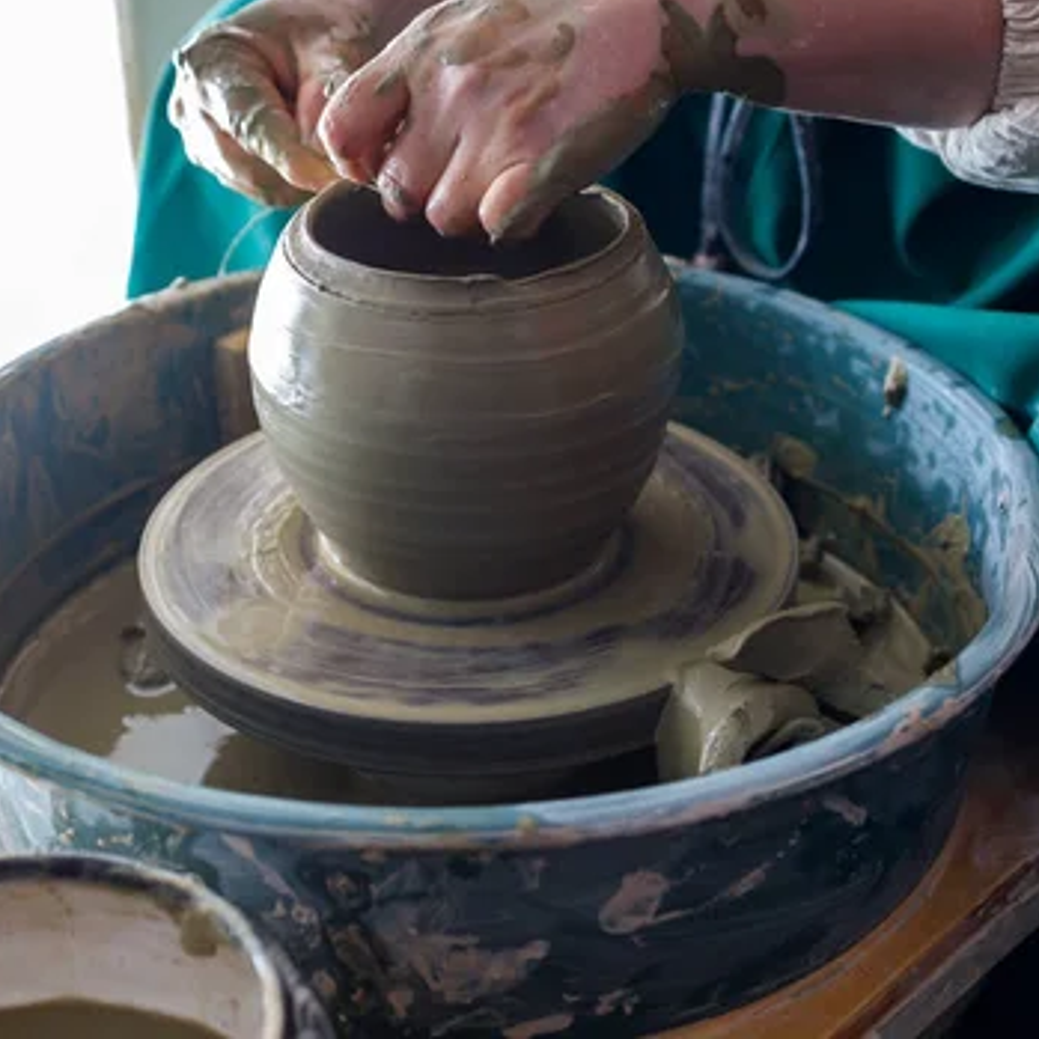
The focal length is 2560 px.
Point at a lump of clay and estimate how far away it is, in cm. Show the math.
Pixel: (826, 659)
Opposite edges: (715, 647), (924, 677)
Size in the image = √((924 − 715)² + (677 − 647)²) = 211 px
Real size ≈ 9.1 cm
Distance from the camera = focal length × real size / size in the image = 2560 × 9.1 / 211 = 110.4 cm
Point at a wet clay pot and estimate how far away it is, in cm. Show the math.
Pixel: (465, 391)
Opposite edges: (254, 379), (671, 397)
Size in the image = √((671 − 254)² + (397 − 379)²) = 417 px
Real size ≈ 17.2 cm
Distance from the camera = focal length × real size / size in the image = 2560 × 17.2 / 417 = 105.6 cm
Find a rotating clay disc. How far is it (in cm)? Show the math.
Pixel: (456, 653)
Opposite edges: (171, 635), (790, 593)
Size in the image = √((790 − 171)² + (635 − 593)²) = 620 px
Real size ≈ 26.7 cm
Distance from the camera = focal length × real size / size in the image = 2560 × 26.7 / 620 = 110.2 cm
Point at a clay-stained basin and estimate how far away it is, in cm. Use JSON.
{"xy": [477, 867], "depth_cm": 91.8}
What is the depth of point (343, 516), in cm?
107.7
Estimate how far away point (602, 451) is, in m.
1.067
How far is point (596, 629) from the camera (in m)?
1.105
